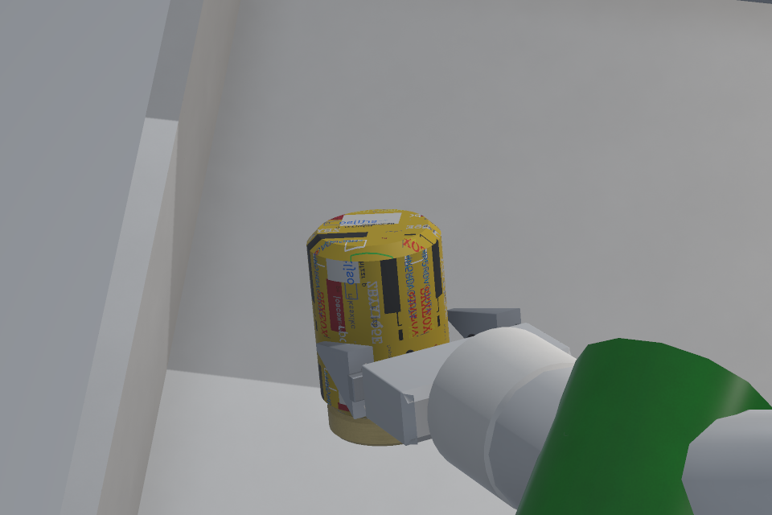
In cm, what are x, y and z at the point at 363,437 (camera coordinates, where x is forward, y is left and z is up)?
(133.0, 1.1, -9.2)

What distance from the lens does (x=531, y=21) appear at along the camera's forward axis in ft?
5.63

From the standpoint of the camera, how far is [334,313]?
1311 mm

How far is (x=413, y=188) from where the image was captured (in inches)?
65.35

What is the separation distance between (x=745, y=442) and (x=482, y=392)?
0.484 ft

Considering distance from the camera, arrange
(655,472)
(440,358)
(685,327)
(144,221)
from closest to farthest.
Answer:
(655,472) → (440,358) → (144,221) → (685,327)

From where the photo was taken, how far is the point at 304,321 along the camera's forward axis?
161.7cm

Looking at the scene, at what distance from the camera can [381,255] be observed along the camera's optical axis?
1294 millimetres

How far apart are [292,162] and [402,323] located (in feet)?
1.25

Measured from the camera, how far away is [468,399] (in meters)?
1.19

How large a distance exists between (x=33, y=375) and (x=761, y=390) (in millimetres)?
1214

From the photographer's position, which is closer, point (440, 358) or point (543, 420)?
point (543, 420)

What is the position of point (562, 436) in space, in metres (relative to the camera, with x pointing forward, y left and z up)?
(1.110, -0.075, -0.076)

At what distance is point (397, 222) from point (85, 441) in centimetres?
24.2

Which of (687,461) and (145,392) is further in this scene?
(145,392)

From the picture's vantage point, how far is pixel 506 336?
3.981 feet

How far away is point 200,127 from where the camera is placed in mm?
1626
